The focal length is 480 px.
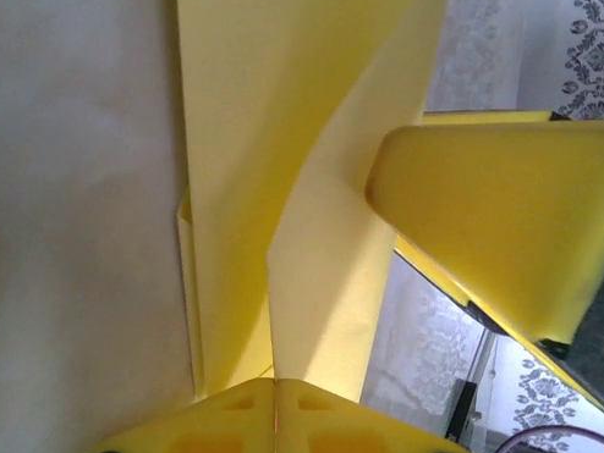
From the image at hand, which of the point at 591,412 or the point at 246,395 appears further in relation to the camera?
the point at 591,412

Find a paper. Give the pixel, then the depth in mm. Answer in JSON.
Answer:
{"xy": [292, 114], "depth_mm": 96}

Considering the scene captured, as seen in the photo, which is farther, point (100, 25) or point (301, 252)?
point (301, 252)

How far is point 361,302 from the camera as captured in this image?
125mm

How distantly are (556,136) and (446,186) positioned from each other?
1.7 cm

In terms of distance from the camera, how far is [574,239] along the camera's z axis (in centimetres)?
6.9

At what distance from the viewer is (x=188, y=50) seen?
0.242 feet

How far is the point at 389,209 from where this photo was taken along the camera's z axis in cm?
8.3

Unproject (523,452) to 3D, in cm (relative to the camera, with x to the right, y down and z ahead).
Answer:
(29.6, 30.2, 65.5)

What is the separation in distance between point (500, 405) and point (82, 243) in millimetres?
740

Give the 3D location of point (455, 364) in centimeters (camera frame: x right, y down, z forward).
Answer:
(11.6, 10.5, 37.3)

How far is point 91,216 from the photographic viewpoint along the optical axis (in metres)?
0.06

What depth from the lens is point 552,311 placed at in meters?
0.07

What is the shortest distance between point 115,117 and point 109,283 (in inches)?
0.93

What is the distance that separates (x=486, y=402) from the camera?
617mm

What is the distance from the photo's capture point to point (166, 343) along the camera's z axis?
81mm

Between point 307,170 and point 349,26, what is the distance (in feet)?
0.11

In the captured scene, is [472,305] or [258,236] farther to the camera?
[472,305]
